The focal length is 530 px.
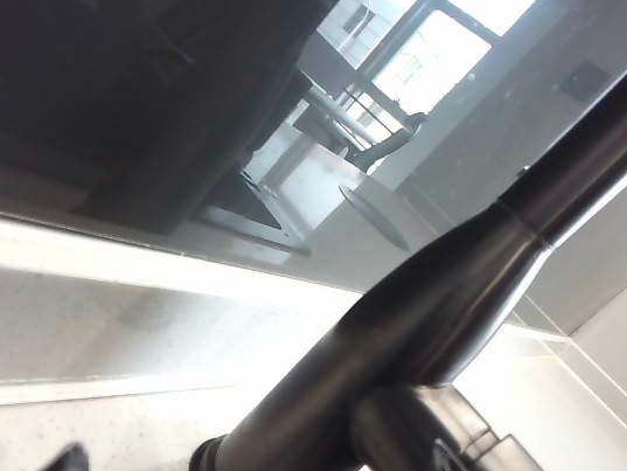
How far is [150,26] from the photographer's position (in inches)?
5.73

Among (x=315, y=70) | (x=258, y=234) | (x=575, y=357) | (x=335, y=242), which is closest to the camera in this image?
(x=315, y=70)

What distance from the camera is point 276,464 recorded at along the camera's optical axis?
179 millimetres

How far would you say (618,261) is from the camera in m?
0.881

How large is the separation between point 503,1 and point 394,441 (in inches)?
7.59

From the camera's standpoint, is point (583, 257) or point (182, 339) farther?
point (583, 257)

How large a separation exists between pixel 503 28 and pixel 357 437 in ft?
0.644

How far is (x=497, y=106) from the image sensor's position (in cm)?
30.5

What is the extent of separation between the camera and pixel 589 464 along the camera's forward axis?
0.654 meters

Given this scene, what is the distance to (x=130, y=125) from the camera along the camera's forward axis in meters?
0.163

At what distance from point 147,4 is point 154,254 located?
0.257 ft

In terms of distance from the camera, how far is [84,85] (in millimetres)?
146

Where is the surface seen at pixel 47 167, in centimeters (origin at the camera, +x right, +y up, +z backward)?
(-7.8, 2.0, -15.5)

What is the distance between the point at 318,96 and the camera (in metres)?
0.207

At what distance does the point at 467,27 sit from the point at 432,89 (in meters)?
0.030

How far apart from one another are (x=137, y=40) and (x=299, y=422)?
12.7cm

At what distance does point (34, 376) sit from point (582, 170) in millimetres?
181

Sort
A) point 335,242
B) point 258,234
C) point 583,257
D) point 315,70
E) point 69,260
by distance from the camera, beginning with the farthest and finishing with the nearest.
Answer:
point 583,257, point 335,242, point 258,234, point 315,70, point 69,260

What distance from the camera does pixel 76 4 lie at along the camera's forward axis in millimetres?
130

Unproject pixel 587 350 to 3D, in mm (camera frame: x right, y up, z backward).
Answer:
(575, -240, -1115)

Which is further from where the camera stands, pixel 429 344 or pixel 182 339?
pixel 182 339

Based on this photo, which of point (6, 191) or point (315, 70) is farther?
point (315, 70)

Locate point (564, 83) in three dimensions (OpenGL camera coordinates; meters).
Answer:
(0.155, 0.094, -0.334)
